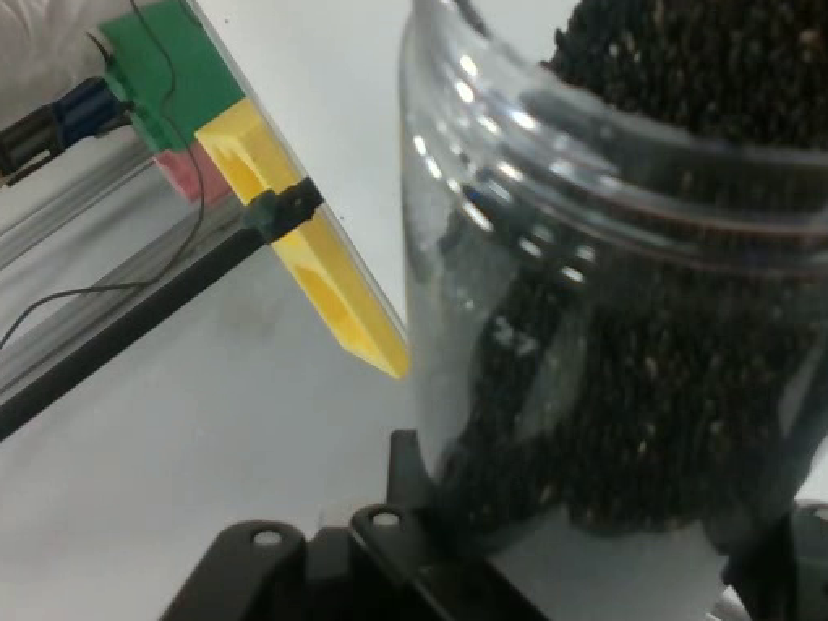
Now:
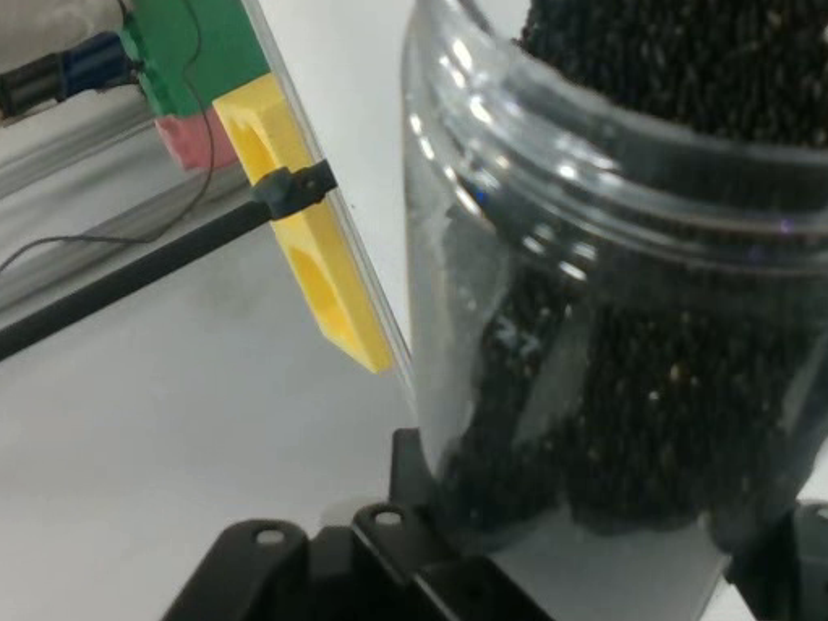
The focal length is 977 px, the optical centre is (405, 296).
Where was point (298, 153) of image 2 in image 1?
[284, 172]
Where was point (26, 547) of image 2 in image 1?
[83, 600]
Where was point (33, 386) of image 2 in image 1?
[70, 439]
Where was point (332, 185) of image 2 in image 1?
[320, 201]
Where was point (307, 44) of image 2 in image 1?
[267, 64]
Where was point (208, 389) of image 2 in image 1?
[239, 418]
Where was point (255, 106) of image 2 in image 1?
[235, 132]
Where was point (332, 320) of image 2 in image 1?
[348, 331]
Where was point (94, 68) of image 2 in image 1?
[88, 115]
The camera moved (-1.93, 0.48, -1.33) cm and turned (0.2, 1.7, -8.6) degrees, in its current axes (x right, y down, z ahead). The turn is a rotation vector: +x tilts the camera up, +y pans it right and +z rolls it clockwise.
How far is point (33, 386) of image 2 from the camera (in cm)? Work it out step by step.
Same point in image 1: (70, 439)
Lens distortion: small
Corrected for the turn = (70, 439) rotated by (-0.2, -1.7, 8.6) degrees = (19, 390)
Shift in x = 19 - 33 = -14 px
Pixels from centre = 19 - 405 = -386 px
Depth = (focal length * move right - pixels from centre * move ahead) / shift = (977 * (-1.93) - (-386) * (-1.33)) / (-14) = (-1885.61 - 513.38) / (-14) = -2398.99 / (-14) = 171.4 cm
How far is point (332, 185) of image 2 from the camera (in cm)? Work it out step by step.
Same point in image 1: (320, 201)
Lens distortion: small
Corrected for the turn = (320, 201) rotated by (-0.2, -1.7, 8.6) degrees = (306, 190)
Shift in x = 306 - 332 = -26 px
Pixels from centre = 306 - 405 = -99 px
Depth = (focal length * move right - pixels from centre * move ahead) / shift = (977 * (-1.93) - (-99) * (-1.33)) / (-26) = (-1885.61 - 131.67) / (-26) = -2017.28 / (-26) = 77.6 cm
